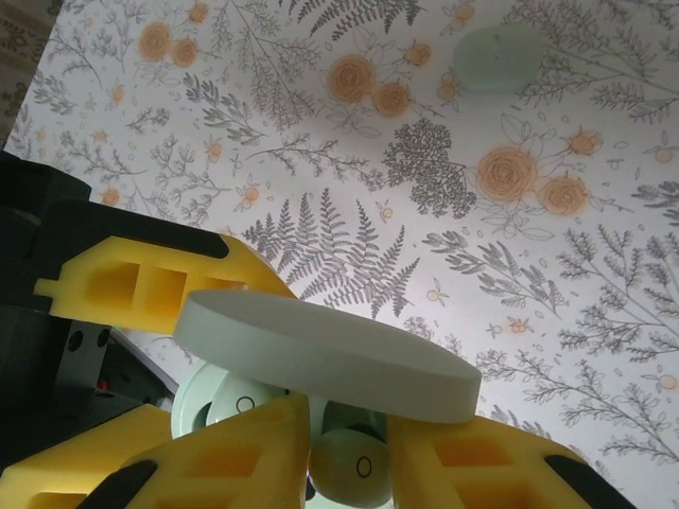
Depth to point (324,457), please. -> 3.3 inches
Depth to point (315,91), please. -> 13.9 inches
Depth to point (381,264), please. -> 13.1 inches
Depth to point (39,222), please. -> 3.5 inches
